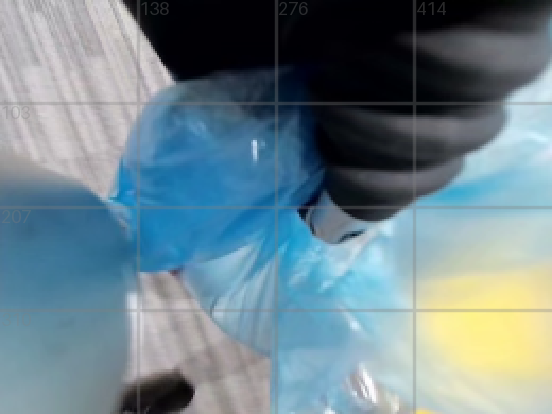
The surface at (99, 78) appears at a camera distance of 0.511 meters.
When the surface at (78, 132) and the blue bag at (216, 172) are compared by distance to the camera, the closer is the blue bag at (216, 172).
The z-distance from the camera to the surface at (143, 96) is 0.543 meters.
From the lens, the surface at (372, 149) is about 0.049 meters away.
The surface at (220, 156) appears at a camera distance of 0.070 meters.
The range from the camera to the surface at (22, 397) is 0.132 meters.
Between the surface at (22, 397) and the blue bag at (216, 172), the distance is 0.171 meters.
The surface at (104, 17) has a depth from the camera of 0.523 meters.
